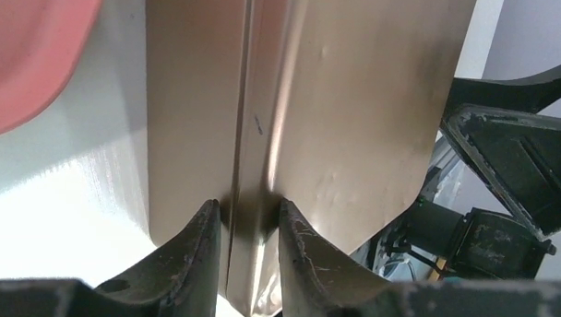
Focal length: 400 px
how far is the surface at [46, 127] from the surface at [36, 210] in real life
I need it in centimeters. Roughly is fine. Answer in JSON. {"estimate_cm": 3}
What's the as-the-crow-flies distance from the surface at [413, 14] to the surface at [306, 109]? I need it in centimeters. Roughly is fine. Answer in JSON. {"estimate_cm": 7}
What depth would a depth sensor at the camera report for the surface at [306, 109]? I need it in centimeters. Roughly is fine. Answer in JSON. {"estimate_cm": 13}
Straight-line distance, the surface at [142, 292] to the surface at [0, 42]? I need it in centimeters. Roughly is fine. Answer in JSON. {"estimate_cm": 9}
